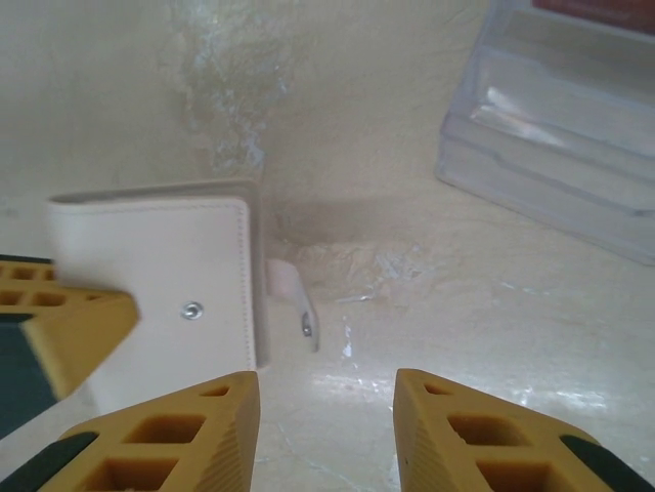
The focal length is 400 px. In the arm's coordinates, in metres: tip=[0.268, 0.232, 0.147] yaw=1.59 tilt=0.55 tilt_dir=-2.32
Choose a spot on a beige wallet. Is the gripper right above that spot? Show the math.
Beige wallet: pixel (180, 246)
Where the gripper would land: (430, 284)
Gap right in the image ~ -0.078 m
Gap up in the image ~ 0.026 m
Image right, in the arm's axes = (cos(yaw), sin(yaw)) = (cos(1.59), sin(1.59)) = (-0.019, 1.000)
Image up, in the arm's axes = (-sin(yaw), cos(yaw)) = (-1.000, -0.019)
Move = gap right * image right + gap up * image up = -0.078 * (-0.019, 1.000) + 0.026 * (-1.000, -0.019) = (-0.025, -0.078) m
Goal = tip + move = (0.268, 0.232) + (-0.025, -0.078) = (0.243, 0.154) m
Distance to move = sqrt((-0.025)**2 + (-0.078)**2) = 0.082 m
Lined up (within 0.02 m)? 0.082 >= 0.02, so no
